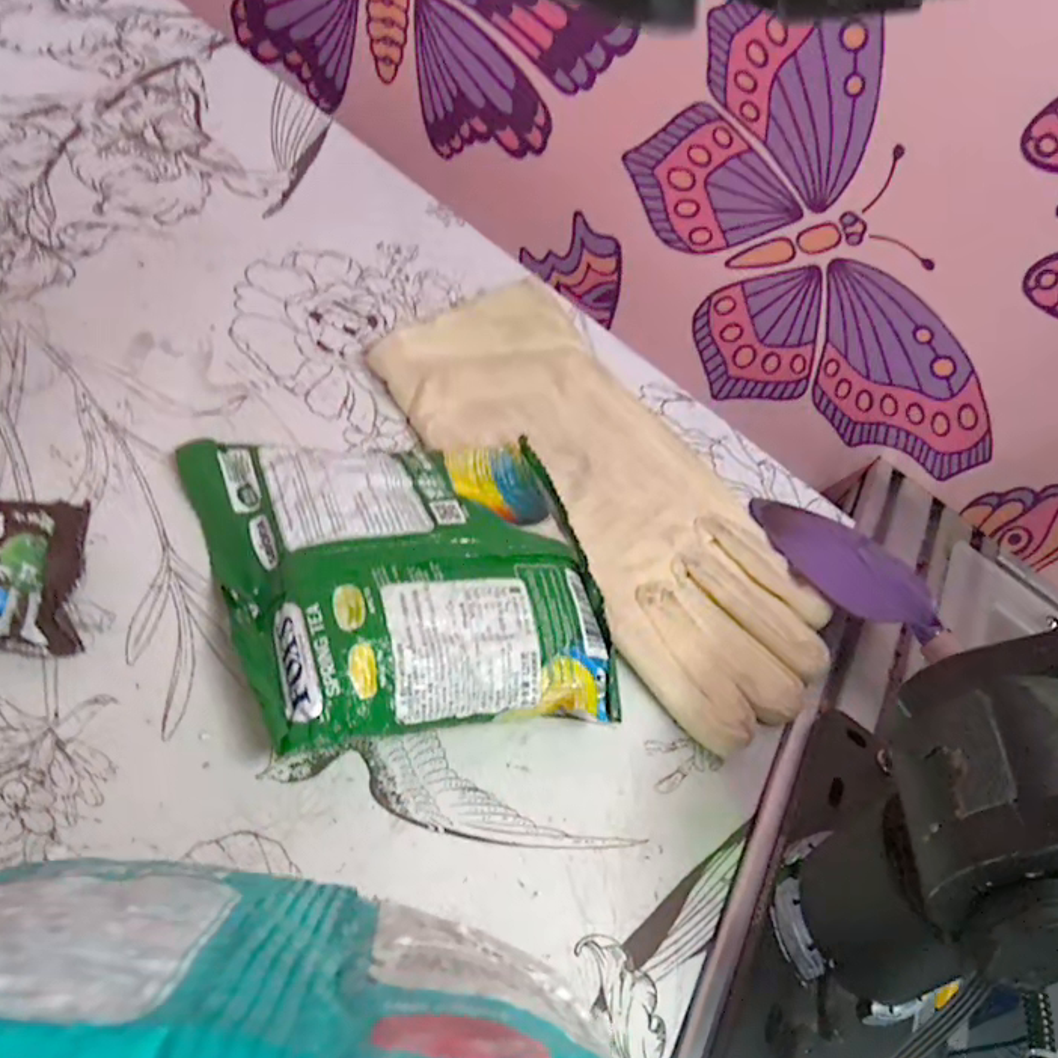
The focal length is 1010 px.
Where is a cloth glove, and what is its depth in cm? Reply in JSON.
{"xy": [495, 376], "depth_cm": 50.0}
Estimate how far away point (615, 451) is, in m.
0.510
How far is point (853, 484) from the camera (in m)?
0.629
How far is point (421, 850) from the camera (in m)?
0.362
